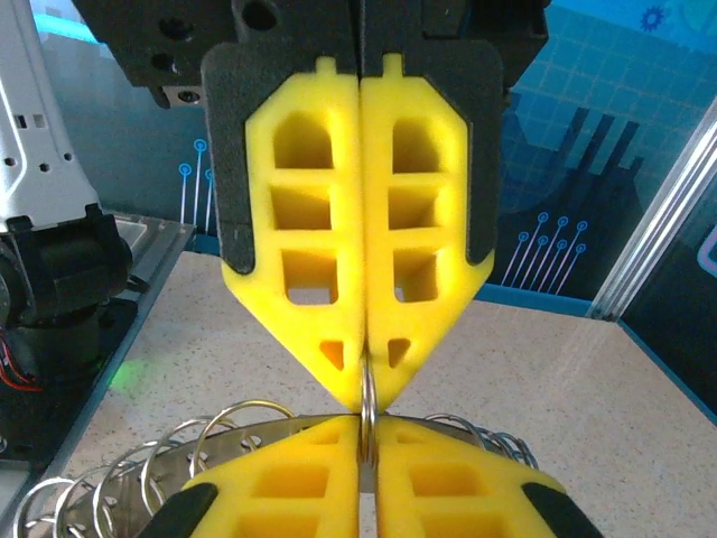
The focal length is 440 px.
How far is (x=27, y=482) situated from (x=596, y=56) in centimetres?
76.5

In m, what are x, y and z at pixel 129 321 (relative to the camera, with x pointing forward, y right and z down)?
(0.450, -0.238, 0.049)

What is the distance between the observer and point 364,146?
7.8cm

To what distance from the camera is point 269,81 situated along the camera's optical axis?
7.4cm

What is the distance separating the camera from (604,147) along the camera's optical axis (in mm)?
658

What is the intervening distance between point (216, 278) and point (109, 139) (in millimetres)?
249

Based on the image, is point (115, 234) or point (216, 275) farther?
point (216, 275)

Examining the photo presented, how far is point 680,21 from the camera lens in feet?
1.90

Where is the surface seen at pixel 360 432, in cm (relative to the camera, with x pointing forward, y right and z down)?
(8.3, 0.0, 3.0)

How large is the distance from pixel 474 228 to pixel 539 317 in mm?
662

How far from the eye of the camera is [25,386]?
352 mm

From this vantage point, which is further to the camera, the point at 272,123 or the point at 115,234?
the point at 115,234

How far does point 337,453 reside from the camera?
73 mm

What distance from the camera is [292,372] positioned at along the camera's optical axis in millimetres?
453

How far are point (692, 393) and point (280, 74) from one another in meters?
0.76

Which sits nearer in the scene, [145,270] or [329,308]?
[329,308]

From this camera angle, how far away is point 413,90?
77 millimetres

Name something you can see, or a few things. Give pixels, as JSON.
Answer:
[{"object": "curved flat metal strip", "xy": [248, 430]}]
